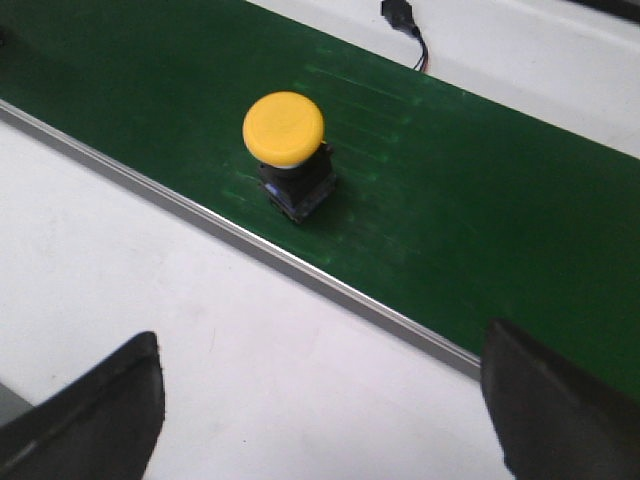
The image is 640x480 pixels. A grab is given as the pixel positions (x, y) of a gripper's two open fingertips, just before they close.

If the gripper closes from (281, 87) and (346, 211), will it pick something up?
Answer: Yes

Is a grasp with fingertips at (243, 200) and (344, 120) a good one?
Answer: Yes

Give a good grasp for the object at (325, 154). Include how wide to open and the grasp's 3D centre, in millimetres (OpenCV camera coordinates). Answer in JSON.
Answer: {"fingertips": [[233, 171], [348, 139]], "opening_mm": 60, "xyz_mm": [-13, -37, 248]}

